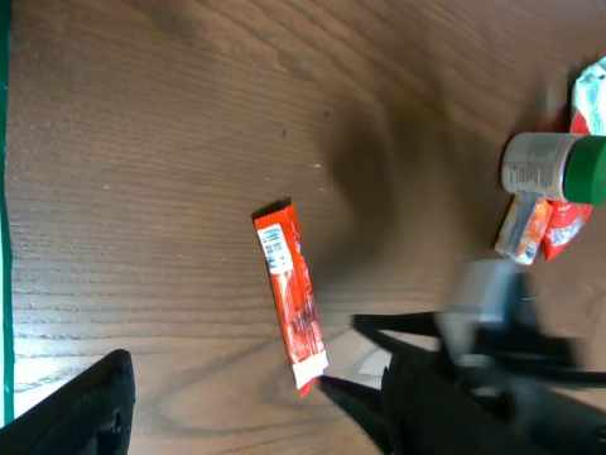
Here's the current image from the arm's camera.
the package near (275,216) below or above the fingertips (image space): above
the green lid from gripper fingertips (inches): 16
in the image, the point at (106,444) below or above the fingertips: below
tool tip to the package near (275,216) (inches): 7
